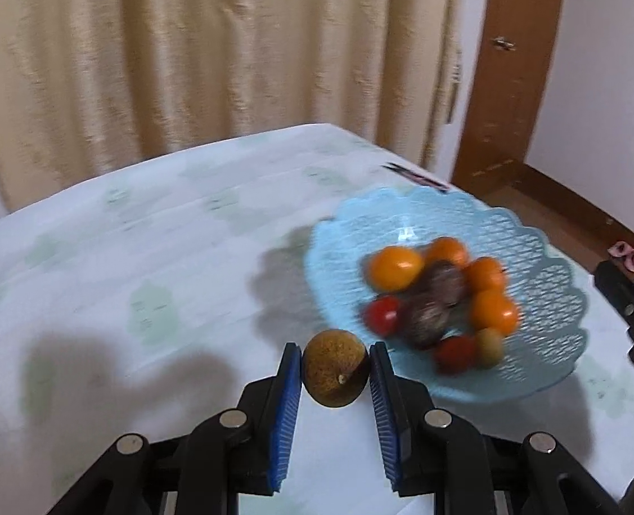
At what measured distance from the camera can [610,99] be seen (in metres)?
1.394

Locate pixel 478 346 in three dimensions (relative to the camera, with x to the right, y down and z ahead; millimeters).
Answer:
(110, 61, 213)

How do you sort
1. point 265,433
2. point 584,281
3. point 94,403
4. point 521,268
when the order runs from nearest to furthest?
point 265,433
point 94,403
point 521,268
point 584,281

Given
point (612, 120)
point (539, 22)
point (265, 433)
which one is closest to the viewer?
point (265, 433)

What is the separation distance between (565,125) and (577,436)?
7.731 ft

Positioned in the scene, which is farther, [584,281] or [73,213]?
[73,213]

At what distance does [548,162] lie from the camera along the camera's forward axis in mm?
1944

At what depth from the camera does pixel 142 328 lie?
24.4cm

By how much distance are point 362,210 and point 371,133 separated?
2.258 feet

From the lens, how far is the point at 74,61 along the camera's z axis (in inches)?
15.01

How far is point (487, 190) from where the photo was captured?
195.2cm

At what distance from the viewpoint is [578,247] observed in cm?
166.9

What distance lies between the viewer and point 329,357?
116 mm

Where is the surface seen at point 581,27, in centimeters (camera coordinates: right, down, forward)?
(163.8, -148.0, 132.1)

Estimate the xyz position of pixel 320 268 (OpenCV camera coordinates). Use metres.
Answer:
(0.002, 0.008, 0.235)

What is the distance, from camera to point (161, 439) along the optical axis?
0.179 metres

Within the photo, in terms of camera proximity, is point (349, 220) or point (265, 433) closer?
point (265, 433)

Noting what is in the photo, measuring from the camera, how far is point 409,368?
217 millimetres

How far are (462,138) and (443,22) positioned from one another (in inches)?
29.59

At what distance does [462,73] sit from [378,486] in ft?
4.795

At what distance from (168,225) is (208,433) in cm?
31.6

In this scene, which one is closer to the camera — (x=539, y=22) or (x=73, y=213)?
(x=73, y=213)

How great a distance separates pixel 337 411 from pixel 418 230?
0.184 meters
